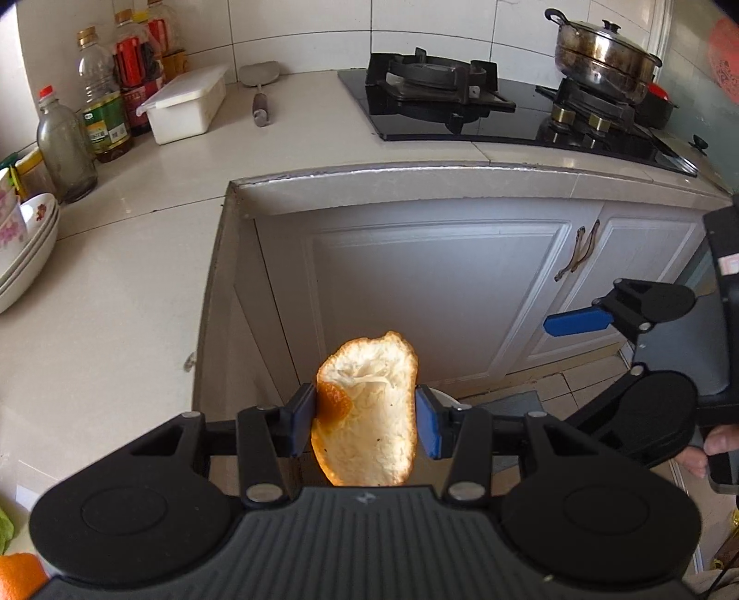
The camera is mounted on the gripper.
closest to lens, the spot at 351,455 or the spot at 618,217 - the spot at 351,455
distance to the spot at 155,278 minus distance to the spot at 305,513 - 7.2 in
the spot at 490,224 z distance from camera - 19.8 in
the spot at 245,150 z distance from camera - 14.8 in
